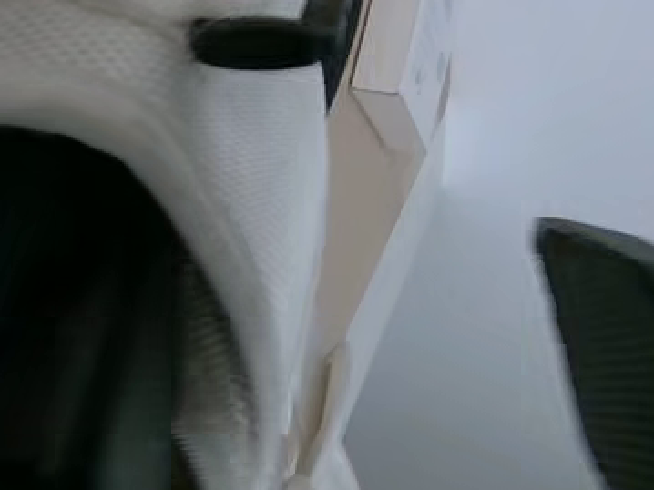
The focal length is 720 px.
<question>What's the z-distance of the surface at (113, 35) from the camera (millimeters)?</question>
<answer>71 millimeters</answer>
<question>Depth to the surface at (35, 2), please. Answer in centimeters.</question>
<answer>7.1 centimeters</answer>
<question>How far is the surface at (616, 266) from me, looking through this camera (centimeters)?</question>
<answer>8.3 centimeters</answer>
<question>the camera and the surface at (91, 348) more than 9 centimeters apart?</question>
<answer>no</answer>
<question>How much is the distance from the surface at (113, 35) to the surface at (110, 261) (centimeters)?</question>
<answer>2.3 centimeters</answer>
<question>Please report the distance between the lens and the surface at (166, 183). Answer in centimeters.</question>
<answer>7.2 centimeters</answer>
